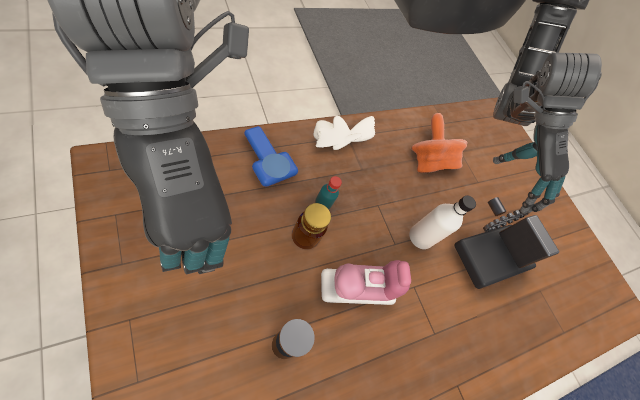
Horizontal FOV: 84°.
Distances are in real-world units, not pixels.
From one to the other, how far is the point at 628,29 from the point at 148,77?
3354mm

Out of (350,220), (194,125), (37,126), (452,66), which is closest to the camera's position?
(194,125)

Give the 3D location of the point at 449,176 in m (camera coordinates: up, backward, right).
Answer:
(0.087, -1.307, 0.478)

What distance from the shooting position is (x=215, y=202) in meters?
0.284

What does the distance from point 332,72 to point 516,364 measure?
2082mm

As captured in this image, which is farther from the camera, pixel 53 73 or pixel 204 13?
pixel 204 13

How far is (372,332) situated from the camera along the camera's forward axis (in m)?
0.972

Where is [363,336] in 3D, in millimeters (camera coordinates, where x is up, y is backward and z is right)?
(-371, -961, 118)

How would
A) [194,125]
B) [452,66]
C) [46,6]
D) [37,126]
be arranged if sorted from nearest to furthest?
1. [194,125]
2. [37,126]
3. [46,6]
4. [452,66]

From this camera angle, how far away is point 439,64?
2.873 metres

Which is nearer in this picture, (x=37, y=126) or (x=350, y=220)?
(x=350, y=220)

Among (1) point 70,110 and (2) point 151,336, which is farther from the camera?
(1) point 70,110

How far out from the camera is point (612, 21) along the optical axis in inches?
99.69

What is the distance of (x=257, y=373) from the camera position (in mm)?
856

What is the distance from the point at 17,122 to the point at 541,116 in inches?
88.85

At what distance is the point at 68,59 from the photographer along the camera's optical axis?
2.029 meters

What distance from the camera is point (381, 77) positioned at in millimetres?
2620

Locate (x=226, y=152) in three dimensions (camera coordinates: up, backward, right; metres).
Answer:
(0.149, -1.112, -0.294)

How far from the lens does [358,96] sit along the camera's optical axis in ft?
8.096

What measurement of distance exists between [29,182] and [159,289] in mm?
1286

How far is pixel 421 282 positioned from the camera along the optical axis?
1.079 metres

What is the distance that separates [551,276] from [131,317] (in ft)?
4.266

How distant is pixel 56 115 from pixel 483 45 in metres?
3.302
